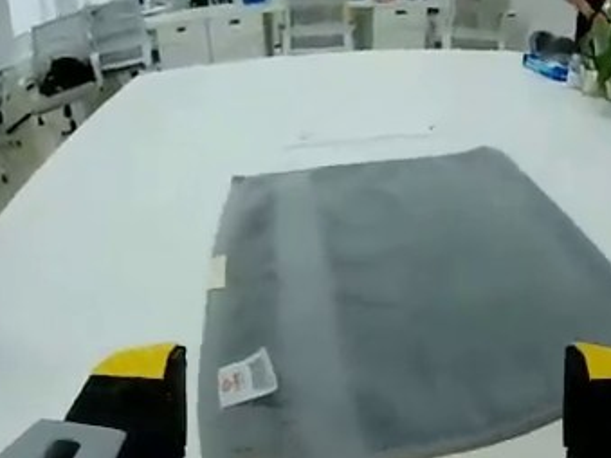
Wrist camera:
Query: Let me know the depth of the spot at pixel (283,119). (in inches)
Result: 24.8 inches.
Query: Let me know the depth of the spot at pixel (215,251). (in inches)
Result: 14.7 inches.
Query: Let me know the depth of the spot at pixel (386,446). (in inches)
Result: 8.2 inches.
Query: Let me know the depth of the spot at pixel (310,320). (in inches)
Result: 11.7 inches.
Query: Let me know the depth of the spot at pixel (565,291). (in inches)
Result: 10.9 inches.
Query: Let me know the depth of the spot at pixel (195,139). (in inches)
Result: 23.4 inches.
